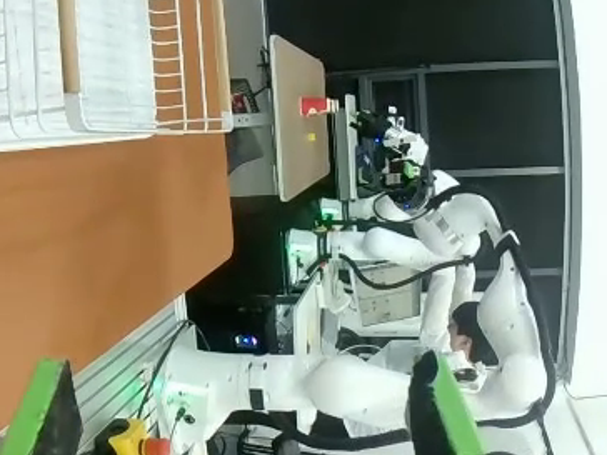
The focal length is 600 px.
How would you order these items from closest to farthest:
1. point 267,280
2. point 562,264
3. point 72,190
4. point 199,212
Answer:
point 72,190
point 199,212
point 267,280
point 562,264

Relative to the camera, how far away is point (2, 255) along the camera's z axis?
0.54 meters

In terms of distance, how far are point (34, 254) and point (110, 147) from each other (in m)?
0.22

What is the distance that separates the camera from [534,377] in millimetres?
1006

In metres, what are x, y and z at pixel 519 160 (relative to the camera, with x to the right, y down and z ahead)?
(1.742, -0.519, 4.636)

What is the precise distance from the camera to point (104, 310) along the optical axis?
29.06 inches

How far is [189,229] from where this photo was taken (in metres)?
1.05

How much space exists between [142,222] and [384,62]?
426.2cm

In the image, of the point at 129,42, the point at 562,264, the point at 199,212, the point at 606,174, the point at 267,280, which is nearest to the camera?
the point at 129,42

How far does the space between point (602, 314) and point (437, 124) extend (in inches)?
80.16

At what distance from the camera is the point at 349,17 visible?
15.758 ft

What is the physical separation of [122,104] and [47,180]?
0.22 m

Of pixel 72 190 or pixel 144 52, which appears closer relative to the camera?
pixel 72 190

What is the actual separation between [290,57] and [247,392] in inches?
59.61

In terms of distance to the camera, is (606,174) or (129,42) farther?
(606,174)

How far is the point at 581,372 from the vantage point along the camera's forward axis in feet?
14.80

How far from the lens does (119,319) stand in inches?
30.53

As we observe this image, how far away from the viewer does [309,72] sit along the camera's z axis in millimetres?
2584

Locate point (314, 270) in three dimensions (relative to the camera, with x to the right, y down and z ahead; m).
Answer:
(0.042, 0.162, 2.260)

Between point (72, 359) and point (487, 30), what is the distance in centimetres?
456.4

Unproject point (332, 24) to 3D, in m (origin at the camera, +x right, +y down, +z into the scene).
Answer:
(0.267, -1.690, 4.853)

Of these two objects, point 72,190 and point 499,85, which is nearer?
point 72,190

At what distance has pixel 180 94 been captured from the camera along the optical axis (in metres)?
1.01
